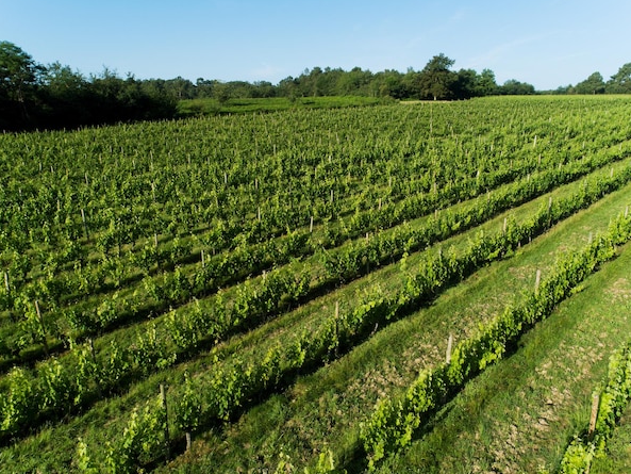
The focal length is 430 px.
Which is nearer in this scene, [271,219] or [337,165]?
[271,219]

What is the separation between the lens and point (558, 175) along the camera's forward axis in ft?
78.7

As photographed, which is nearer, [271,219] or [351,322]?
[351,322]

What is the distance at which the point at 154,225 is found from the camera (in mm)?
17568

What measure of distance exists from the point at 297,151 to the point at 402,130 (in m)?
17.8

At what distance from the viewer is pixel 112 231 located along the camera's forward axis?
1591 centimetres

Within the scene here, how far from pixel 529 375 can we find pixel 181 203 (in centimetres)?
1614

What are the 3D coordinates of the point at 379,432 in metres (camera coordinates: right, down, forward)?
(1.05, 3.21, 7.02)

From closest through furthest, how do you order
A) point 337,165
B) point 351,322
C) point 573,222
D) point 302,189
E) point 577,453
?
point 577,453, point 351,322, point 573,222, point 302,189, point 337,165

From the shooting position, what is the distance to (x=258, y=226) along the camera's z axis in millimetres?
17215

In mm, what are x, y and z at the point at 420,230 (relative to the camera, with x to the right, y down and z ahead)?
(3937, -240, 16036)

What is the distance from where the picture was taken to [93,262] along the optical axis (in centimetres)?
1568

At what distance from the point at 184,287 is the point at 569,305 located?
10.9 meters

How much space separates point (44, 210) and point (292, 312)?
14.9 m

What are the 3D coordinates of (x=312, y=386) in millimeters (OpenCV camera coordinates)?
(-69, 3117, 8945)

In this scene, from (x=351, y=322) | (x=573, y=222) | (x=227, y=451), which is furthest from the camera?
(x=573, y=222)

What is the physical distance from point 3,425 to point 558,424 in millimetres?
9725

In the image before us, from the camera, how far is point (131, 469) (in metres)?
6.81

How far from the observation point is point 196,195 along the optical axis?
76.3 ft

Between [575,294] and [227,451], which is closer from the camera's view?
[227,451]

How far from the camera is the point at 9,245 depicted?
15.3m

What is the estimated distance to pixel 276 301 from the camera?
38.1ft

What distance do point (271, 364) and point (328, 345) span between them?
1.68 m
